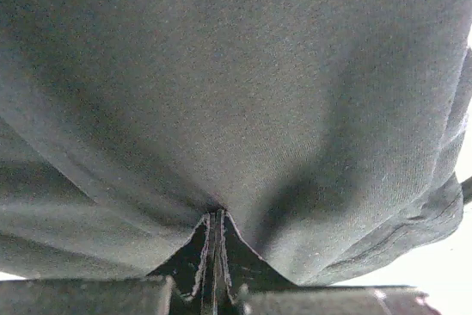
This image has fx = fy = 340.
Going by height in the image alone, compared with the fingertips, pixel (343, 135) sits higher.
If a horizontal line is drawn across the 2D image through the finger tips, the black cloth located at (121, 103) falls above it.
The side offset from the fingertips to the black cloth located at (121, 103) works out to 28 millimetres left.
